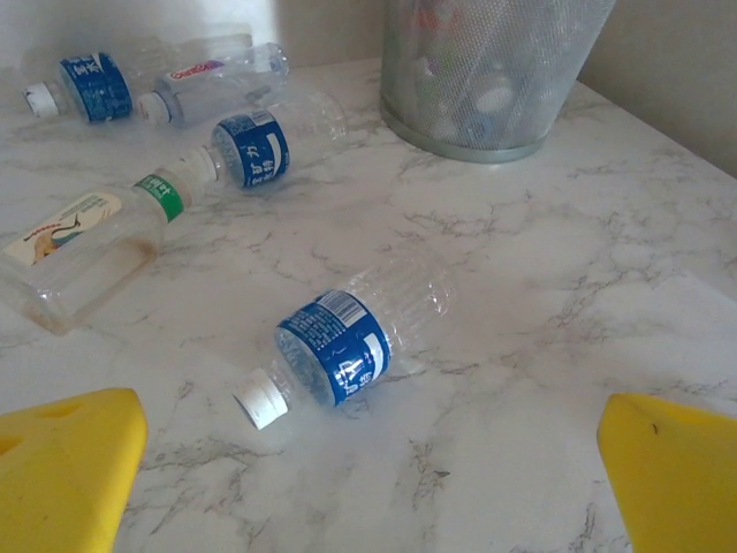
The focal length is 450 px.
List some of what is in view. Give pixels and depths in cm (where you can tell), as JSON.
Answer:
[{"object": "grey mesh bin", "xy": [489, 69]}, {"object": "blue-labelled bottle", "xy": [346, 340], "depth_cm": 26.5}]

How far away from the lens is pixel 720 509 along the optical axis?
0.065 m

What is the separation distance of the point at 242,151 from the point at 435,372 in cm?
24.9

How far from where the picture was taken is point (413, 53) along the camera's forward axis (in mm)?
450

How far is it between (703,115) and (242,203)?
0.610 meters

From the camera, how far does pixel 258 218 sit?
41.4 cm

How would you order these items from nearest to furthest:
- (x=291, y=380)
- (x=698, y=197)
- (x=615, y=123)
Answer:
(x=291, y=380)
(x=698, y=197)
(x=615, y=123)

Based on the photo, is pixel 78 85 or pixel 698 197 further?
pixel 698 197

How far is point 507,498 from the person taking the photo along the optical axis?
268 millimetres

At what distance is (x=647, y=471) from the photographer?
81mm

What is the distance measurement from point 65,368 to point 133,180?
0.678 ft

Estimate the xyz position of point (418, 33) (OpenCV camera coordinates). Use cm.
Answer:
(5.0, -23.3, 43.5)

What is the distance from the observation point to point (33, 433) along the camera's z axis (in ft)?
0.236

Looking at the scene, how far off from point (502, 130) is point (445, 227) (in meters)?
0.139

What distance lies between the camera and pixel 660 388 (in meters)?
0.329

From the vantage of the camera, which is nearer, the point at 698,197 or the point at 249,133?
the point at 249,133

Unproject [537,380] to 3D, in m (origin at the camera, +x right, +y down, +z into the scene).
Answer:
(0.123, 0.077, 0.325)

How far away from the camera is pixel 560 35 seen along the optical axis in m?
0.409
